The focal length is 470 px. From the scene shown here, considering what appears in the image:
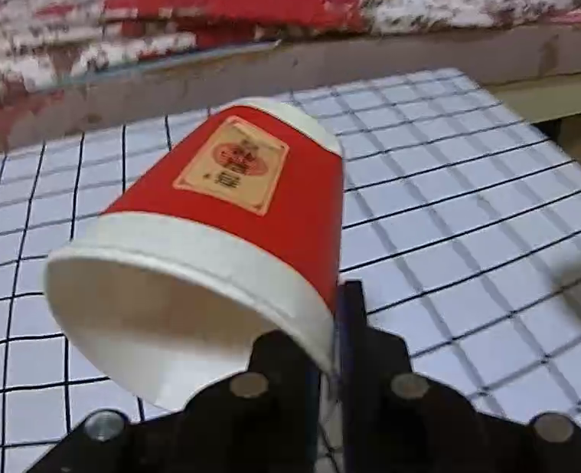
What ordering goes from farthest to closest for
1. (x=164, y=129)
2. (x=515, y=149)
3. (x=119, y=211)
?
(x=164, y=129)
(x=515, y=149)
(x=119, y=211)

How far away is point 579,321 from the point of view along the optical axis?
0.847 ft

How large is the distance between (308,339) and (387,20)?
1.762 feet

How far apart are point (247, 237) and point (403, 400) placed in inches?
1.69

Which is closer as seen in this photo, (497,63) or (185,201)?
(185,201)

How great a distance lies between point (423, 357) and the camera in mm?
257

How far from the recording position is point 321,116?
45.4cm

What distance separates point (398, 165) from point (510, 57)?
404 millimetres

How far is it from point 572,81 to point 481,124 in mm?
472

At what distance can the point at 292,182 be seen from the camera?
0.113m

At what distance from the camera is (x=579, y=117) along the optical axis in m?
0.897

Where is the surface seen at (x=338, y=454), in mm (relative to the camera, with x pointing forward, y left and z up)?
(221, -22, -112)

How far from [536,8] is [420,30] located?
23.8cm

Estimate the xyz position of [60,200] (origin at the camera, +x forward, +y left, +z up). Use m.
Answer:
(0.376, 0.201, 0.026)

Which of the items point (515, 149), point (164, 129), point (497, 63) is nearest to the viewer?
point (515, 149)

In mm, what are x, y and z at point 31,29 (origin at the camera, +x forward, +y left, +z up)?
(442, 304, 223)

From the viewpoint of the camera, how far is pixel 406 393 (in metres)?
0.077

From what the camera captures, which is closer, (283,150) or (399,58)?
(283,150)

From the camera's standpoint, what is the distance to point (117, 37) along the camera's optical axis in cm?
47.0

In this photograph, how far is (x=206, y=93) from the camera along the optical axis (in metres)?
0.523

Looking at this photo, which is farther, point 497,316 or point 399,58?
point 399,58

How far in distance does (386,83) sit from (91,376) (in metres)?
0.424

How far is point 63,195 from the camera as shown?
0.381 metres
